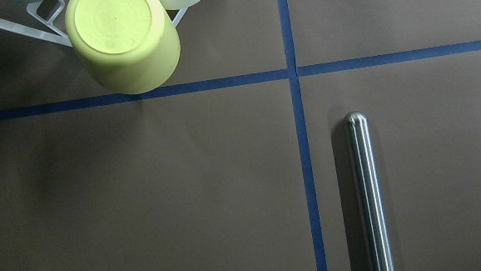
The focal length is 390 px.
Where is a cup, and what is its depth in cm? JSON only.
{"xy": [121, 31], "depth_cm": 23.1}
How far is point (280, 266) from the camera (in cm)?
37.6
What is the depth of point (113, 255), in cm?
37.8
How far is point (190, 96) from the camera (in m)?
0.384
